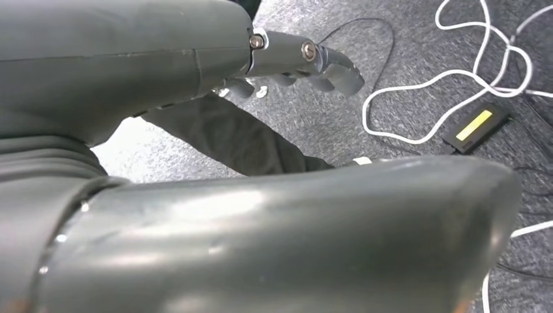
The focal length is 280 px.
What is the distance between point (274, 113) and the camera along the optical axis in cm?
75.1

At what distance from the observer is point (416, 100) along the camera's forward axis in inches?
21.13

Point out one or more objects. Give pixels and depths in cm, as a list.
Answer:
- floor [457,81]: 50.1 cm

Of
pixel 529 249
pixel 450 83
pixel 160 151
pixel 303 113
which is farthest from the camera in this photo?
pixel 160 151

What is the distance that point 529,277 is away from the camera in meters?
0.36

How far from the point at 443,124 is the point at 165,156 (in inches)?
33.61

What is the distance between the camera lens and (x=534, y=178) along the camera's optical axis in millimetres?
389

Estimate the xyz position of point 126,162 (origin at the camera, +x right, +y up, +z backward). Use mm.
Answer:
(-596, -17, -1117)

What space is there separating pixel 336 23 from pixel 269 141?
1.289ft

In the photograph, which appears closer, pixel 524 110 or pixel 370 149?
pixel 524 110

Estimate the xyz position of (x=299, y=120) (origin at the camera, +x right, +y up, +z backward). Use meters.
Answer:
(0.055, 0.091, -0.693)

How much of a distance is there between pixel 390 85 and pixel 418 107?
0.263 ft

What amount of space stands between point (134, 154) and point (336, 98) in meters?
0.85

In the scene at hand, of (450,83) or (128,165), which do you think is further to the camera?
(128,165)

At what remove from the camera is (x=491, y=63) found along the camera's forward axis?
475mm

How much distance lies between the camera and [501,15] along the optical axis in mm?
492

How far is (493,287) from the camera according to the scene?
369mm

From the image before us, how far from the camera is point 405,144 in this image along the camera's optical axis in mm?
522
